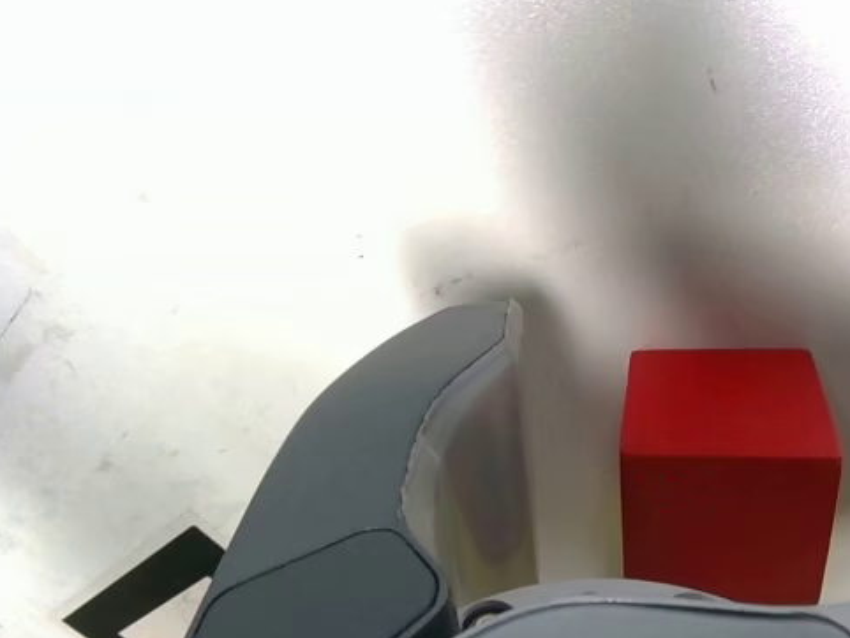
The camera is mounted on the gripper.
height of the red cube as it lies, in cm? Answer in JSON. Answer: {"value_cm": 4.3}
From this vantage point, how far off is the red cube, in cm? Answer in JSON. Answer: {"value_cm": 12.6}
